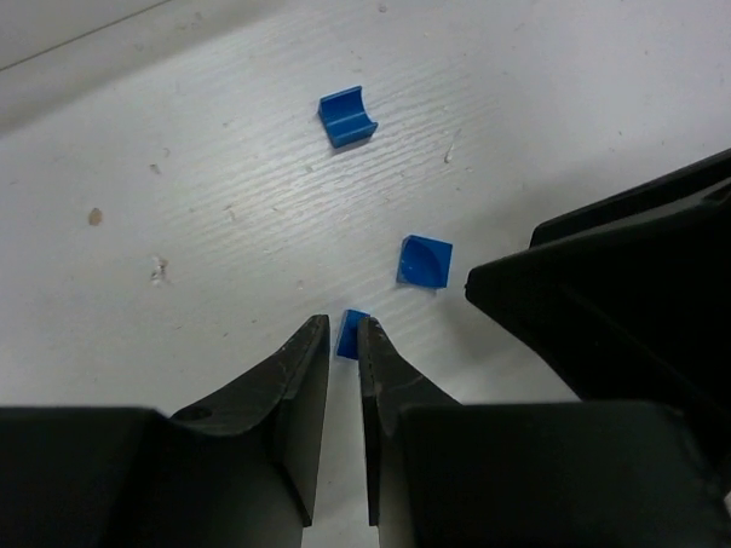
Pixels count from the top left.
closer: the spot at column 574, row 50 or the spot at column 58, row 5: spot at column 58, row 5
farther object (the spot at column 45, row 151 | the spot at column 684, row 23): spot at column 684, row 23
camera depth of the spot at column 255, row 1 (cm): 17
the spot at column 45, row 151 to the spot at column 58, row 5 dist (cm): 4
the spot at column 343, row 521 camera depth (cm): 16
